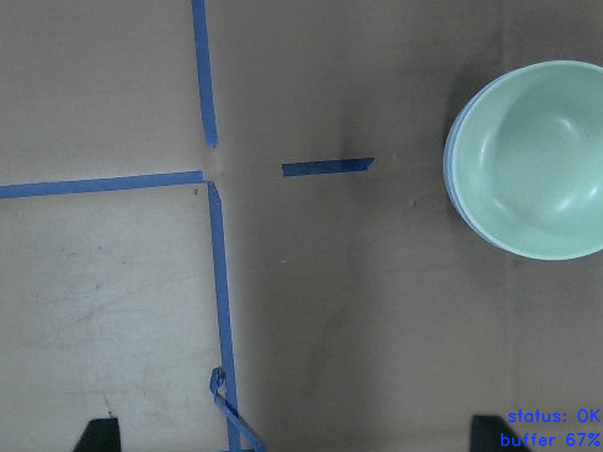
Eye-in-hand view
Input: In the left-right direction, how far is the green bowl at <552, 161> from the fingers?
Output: 221 mm right
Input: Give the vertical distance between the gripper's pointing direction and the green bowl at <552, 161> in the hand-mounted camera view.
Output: 71 mm up
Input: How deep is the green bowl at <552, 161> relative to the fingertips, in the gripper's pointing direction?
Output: about 295 mm
